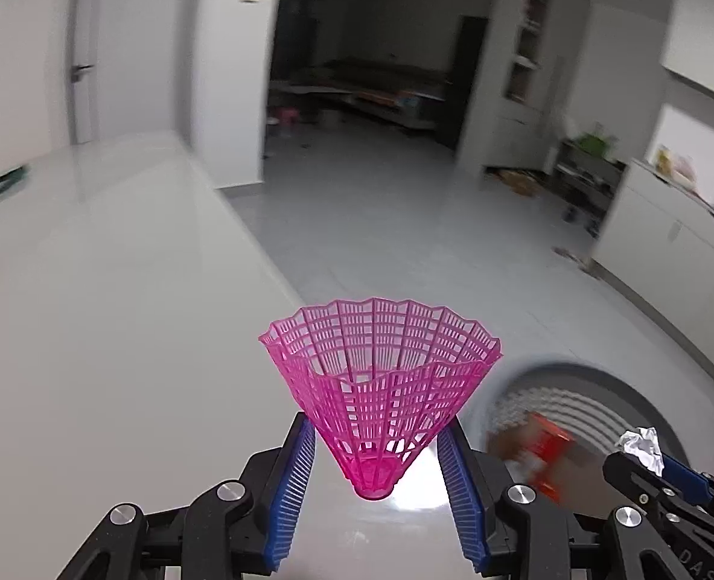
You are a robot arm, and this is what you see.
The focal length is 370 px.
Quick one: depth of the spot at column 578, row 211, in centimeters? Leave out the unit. 316.5
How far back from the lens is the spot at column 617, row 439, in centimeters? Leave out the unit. 31.9
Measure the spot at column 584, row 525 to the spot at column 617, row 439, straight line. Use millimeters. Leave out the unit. 369
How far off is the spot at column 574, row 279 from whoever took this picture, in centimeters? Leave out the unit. 203.5
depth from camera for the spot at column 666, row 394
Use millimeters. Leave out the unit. 1289
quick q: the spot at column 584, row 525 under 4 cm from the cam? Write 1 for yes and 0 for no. 0
